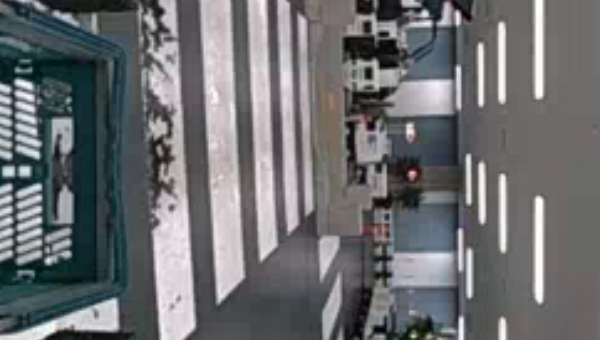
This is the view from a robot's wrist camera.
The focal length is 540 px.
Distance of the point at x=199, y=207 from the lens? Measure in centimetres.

300 centimetres

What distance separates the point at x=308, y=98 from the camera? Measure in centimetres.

630 centimetres

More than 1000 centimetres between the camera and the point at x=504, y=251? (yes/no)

no

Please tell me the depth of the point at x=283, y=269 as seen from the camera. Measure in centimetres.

493 centimetres

